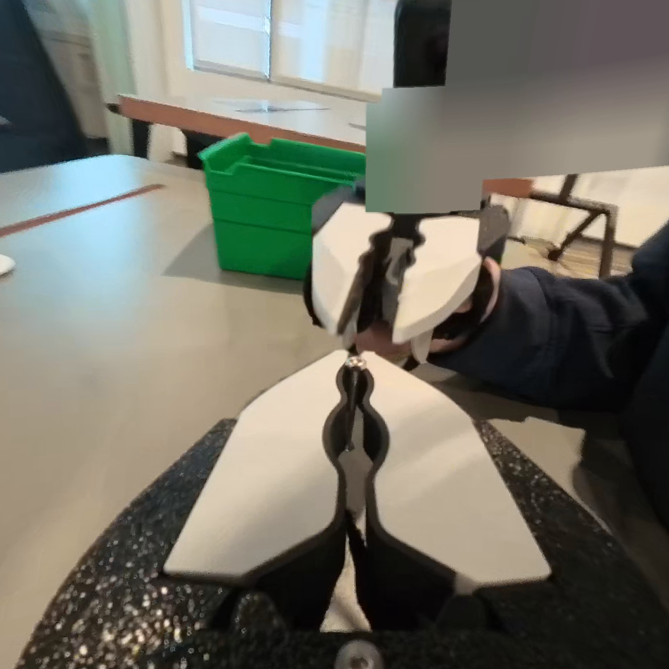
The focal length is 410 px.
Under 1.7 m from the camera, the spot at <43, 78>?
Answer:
Yes.
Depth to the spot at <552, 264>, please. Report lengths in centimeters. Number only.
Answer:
308
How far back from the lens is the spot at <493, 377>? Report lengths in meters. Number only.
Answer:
0.30
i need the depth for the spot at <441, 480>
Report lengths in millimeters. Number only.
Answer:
77
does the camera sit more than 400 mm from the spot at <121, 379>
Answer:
No.
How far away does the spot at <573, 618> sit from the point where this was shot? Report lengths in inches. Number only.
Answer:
2
